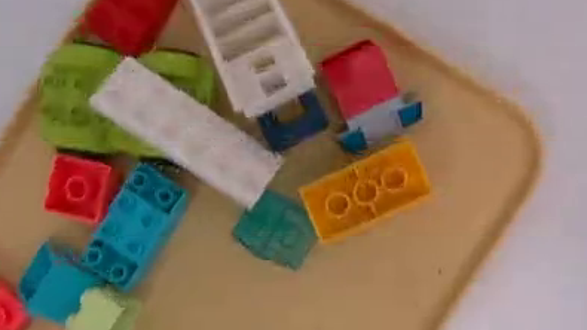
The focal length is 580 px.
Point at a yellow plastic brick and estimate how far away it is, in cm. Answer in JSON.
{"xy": [387, 182], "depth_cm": 30.3}
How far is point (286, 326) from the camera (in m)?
0.327
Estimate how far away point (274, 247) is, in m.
0.317
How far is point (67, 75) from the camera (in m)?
0.311
